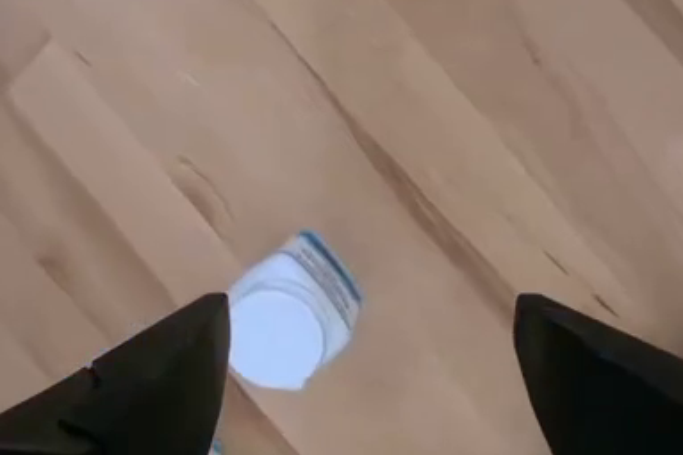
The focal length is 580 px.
Which direction, right or left, takes the gripper farther from the white bottle? right
Relative to the white cap at [279, 330], is the gripper on the right or the left in this photo? right
Retreating from the white cap at [279, 330]: gripper down or up in the image? up
